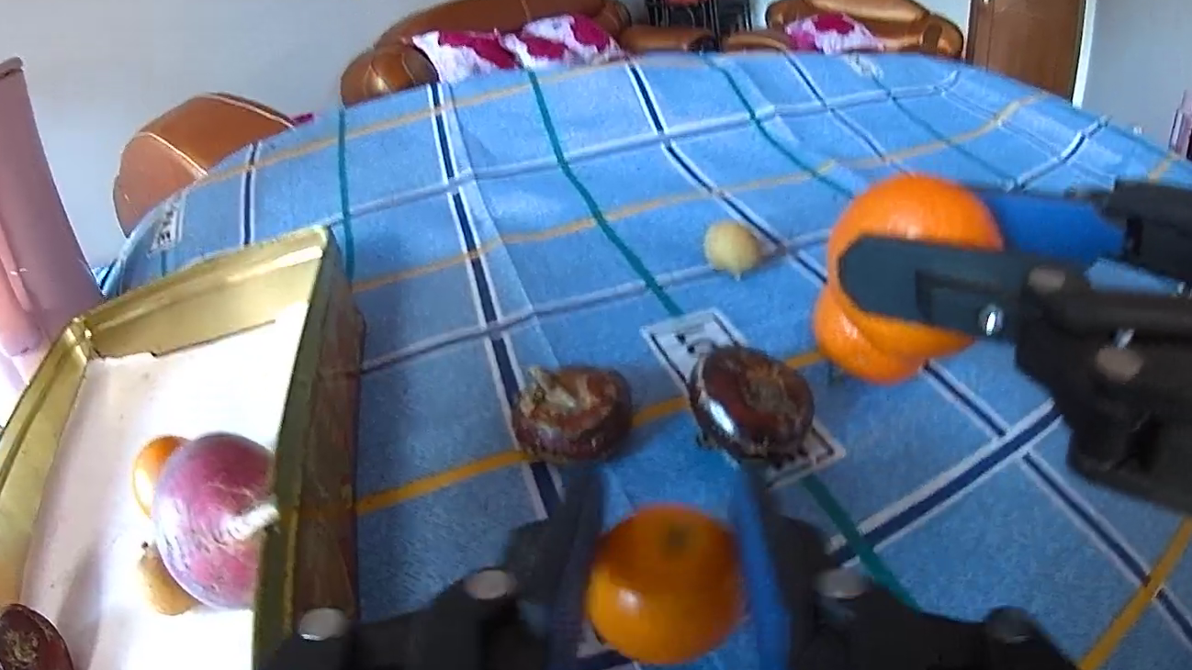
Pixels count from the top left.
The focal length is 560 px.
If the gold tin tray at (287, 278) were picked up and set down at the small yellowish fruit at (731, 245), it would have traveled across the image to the right.
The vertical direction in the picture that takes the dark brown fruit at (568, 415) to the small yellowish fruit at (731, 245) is up.
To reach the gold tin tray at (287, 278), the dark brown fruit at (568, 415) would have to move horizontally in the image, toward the left.
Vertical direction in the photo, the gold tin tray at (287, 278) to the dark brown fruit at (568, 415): down.
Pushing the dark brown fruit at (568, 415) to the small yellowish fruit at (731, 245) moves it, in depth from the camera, farther
